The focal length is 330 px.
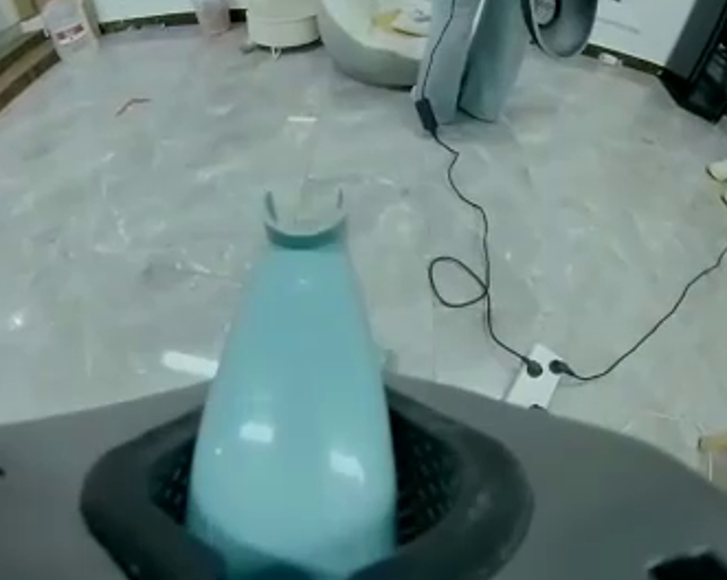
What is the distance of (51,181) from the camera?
0.928 meters

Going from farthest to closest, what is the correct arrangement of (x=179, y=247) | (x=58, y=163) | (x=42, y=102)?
(x=42, y=102) → (x=58, y=163) → (x=179, y=247)

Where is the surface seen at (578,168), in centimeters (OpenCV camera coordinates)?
(85.7, -43.0, 115.0)

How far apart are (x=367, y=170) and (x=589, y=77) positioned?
64.68 inches

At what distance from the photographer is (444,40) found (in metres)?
0.901

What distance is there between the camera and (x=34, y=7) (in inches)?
47.59

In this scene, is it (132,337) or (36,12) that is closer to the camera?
(132,337)

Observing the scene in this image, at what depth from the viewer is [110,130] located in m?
1.072

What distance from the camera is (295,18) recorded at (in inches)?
49.19

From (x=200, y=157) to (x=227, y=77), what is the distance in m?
0.591

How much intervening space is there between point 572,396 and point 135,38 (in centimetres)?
290.4

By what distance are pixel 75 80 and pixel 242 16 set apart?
1.149 m

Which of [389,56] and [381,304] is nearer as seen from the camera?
[381,304]

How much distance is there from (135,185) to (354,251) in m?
0.803

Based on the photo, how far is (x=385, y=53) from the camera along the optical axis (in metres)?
1.140

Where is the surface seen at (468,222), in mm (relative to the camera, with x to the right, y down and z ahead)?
(323, -193, 988)

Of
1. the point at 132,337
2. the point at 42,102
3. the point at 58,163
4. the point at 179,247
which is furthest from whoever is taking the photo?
the point at 42,102

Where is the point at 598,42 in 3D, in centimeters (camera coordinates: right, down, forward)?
(165.0, -151.2, 161.9)

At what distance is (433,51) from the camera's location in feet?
3.106

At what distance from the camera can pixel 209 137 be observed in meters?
1.085

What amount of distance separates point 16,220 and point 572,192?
2.052m

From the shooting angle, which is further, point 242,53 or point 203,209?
point 242,53

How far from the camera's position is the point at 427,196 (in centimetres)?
102.5
